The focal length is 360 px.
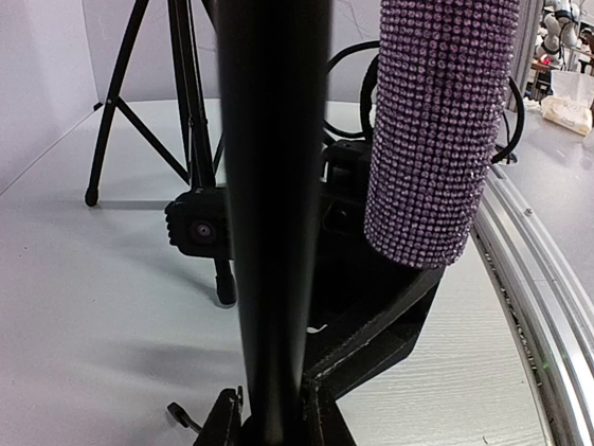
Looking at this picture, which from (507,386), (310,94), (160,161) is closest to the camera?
(310,94)

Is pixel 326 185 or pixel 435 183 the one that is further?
pixel 326 185

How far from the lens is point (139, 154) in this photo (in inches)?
21.69

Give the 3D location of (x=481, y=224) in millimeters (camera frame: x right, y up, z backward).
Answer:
(234, -2, -419)

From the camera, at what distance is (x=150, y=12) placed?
67.1 cm

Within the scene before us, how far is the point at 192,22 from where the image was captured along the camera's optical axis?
270 mm

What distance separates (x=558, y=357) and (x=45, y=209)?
0.639 meters

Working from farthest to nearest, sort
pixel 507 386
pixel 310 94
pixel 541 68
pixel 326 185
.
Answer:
1. pixel 541 68
2. pixel 507 386
3. pixel 326 185
4. pixel 310 94

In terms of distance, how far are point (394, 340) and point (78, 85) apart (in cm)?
86.3

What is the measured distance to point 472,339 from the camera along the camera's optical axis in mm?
291

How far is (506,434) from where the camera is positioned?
0.216m

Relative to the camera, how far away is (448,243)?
0.347ft

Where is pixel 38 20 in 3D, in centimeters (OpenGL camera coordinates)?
(-50.4, 40.2, -50.5)

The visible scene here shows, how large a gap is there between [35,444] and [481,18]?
1.155 feet

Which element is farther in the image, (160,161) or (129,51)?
(160,161)

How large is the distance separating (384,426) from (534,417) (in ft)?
0.432

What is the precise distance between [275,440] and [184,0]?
0.322 metres

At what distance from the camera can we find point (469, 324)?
0.304m

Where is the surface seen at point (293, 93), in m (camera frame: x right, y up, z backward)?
(0.000, 0.013, -0.035)

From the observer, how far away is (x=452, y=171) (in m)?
0.094

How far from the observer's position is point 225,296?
12.44 inches

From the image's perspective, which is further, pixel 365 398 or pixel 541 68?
pixel 541 68

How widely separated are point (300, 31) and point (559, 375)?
351 millimetres
